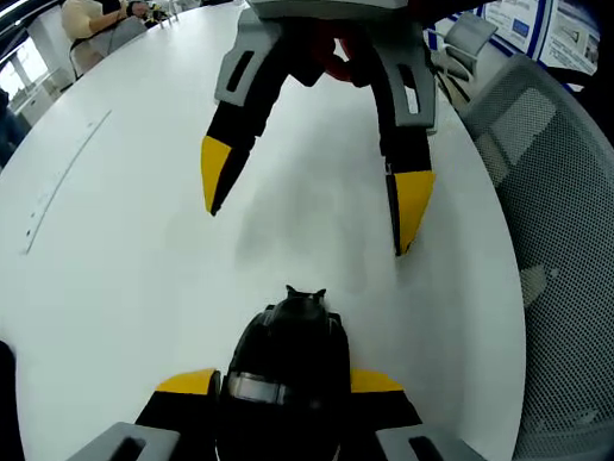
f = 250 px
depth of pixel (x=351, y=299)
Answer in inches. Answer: 6.7
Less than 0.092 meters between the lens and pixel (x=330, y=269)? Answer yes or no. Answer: No
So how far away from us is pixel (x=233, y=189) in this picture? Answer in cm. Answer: 21.7
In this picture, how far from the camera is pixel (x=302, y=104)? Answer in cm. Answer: 28.4
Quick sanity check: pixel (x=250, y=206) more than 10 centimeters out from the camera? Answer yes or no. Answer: Yes
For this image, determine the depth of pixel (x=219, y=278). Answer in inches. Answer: 7.0
